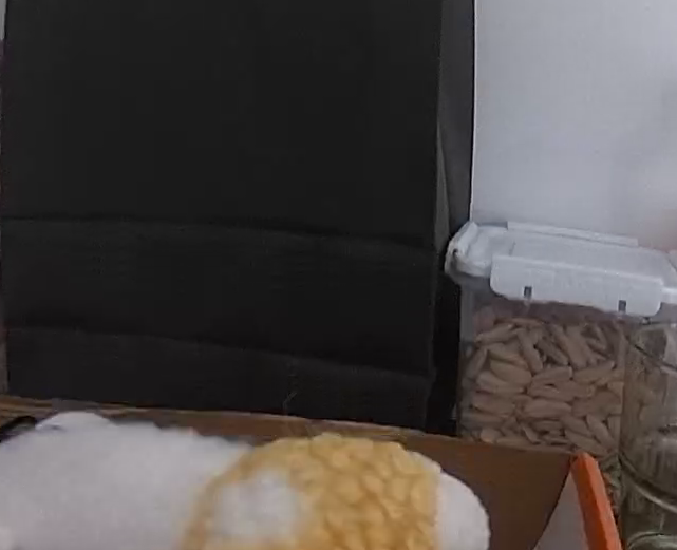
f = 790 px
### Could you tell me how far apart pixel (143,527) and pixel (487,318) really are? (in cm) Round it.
27

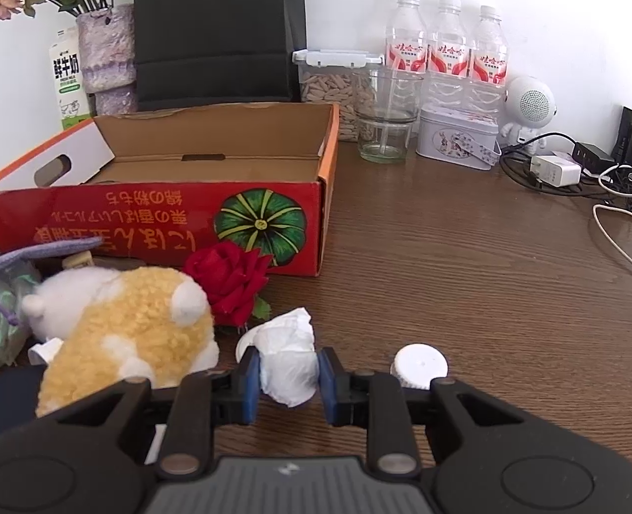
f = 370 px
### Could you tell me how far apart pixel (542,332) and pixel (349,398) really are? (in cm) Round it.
19

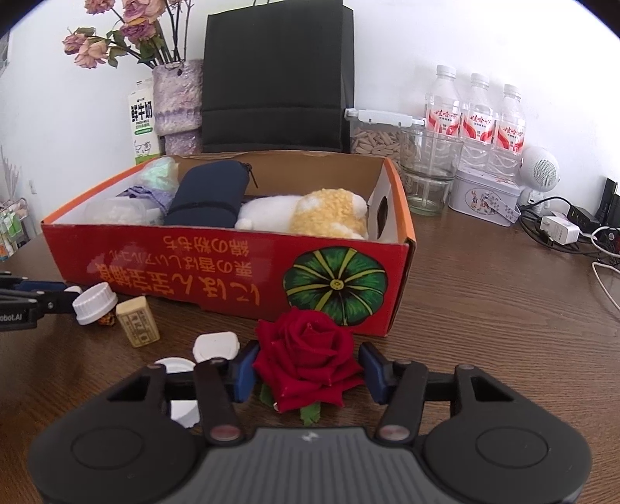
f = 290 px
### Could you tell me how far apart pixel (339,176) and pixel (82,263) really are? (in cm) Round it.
31

